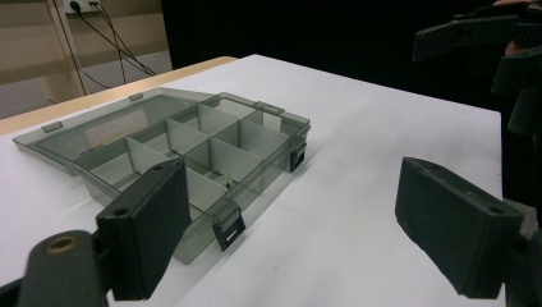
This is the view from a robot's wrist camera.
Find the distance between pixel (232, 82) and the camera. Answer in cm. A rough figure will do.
Roughly 50 cm from the viewpoint.
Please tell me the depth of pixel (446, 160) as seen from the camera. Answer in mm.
332 mm or so.
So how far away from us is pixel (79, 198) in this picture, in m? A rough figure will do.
Pixel (79, 198) sits about 0.25 m away.
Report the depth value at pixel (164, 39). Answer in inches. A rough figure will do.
Around 61 in.
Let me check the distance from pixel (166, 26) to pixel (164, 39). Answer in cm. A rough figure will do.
The distance is about 22 cm.
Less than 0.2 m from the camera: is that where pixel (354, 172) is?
no
